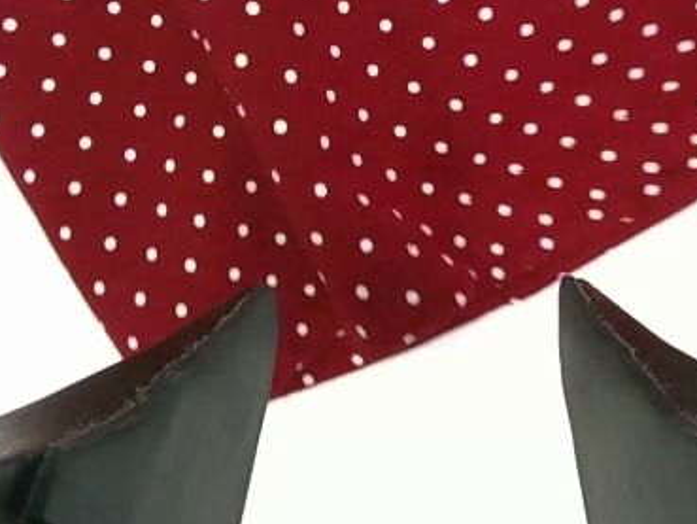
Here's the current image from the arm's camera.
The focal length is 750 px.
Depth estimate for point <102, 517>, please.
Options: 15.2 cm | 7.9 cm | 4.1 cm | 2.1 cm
7.9 cm
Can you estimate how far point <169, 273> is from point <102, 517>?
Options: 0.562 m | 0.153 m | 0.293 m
0.153 m
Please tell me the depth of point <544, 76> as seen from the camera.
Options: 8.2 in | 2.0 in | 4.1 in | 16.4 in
8.2 in
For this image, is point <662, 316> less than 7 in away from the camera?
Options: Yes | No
No
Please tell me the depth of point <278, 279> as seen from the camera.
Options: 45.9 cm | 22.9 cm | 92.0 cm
22.9 cm
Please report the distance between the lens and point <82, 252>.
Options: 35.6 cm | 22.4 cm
22.4 cm
